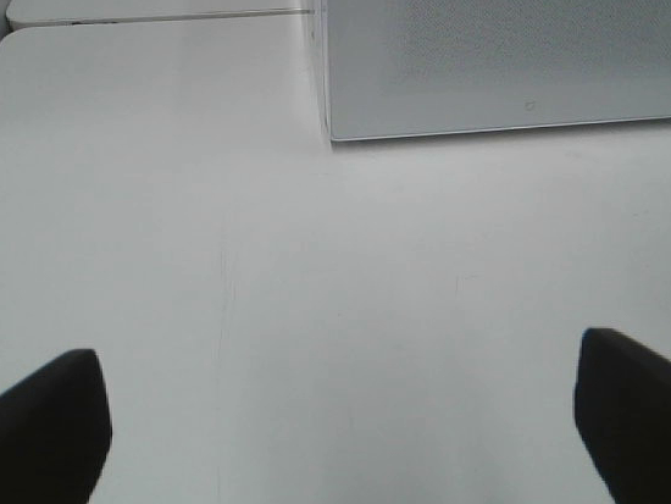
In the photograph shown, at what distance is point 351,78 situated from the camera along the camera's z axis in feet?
1.586

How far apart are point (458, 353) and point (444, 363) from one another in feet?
0.041

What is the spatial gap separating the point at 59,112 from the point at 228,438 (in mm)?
397

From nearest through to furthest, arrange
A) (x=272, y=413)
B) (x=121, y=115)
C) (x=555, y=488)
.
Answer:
1. (x=555, y=488)
2. (x=272, y=413)
3. (x=121, y=115)

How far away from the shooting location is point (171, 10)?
729 mm

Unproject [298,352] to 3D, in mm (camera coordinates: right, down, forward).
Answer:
(-26, 70, 423)

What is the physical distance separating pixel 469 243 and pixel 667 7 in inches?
9.35

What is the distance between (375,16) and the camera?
44.2cm

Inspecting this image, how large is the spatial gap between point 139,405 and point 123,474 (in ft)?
0.144

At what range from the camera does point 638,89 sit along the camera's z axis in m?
0.519

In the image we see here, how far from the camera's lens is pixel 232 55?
663 millimetres

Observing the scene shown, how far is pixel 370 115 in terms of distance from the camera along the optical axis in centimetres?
51.5

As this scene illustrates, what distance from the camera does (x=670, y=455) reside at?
0.092 m

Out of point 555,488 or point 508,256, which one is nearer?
point 555,488

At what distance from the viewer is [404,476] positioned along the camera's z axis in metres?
0.366

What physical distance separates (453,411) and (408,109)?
0.850 ft

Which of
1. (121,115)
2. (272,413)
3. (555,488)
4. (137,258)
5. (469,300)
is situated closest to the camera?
(555,488)

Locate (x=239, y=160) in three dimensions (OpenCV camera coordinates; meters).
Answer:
(-0.088, -0.084, 0.552)

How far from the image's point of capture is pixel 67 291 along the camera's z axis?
0.464 m

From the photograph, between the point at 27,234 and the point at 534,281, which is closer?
the point at 534,281

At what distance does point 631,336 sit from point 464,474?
158mm

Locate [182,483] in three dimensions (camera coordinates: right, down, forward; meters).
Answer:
(-0.091, 0.138, 0.369)

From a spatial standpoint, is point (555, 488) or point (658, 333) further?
point (658, 333)
